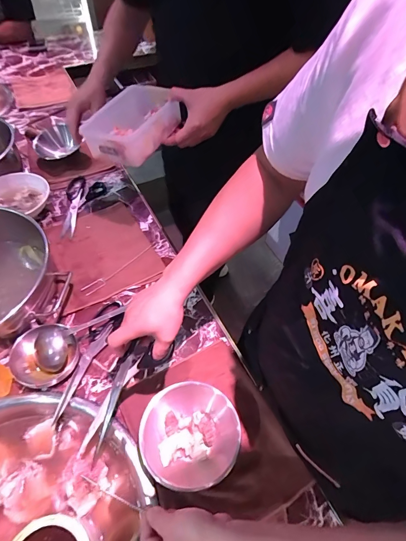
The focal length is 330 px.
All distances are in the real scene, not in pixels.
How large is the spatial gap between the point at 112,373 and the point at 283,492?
1.132ft

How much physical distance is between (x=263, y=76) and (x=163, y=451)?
2.346 ft

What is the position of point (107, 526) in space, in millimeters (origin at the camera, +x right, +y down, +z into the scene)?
(-146, 392, 499)

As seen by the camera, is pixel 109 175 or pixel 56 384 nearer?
pixel 56 384

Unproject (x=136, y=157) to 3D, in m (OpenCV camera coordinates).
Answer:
(-0.134, -0.228, 0.659)

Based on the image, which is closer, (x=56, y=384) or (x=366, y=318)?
(x=366, y=318)

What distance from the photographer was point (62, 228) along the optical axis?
2.731 feet

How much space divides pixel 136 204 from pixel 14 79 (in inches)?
40.37

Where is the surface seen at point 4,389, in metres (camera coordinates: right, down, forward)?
(-0.349, 0.210, 0.576)

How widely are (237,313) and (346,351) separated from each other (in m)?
1.342

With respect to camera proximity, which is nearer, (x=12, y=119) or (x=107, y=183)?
(x=107, y=183)

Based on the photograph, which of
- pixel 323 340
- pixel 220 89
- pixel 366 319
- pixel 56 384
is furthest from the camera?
pixel 220 89

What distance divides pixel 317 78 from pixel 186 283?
28.9cm

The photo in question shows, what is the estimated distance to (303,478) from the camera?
50.2cm

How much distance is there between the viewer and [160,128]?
0.671 meters

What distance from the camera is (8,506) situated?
1.670 feet

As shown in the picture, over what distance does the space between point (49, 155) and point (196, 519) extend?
0.970 m

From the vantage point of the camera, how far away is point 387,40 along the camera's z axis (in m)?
0.229

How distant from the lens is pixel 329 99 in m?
0.288

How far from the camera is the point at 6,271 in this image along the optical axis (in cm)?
80.2

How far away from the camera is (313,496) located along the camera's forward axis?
0.493 m

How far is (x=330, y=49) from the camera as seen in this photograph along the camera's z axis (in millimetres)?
292

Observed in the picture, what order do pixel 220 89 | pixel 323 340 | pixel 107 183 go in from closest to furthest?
pixel 323 340 → pixel 220 89 → pixel 107 183
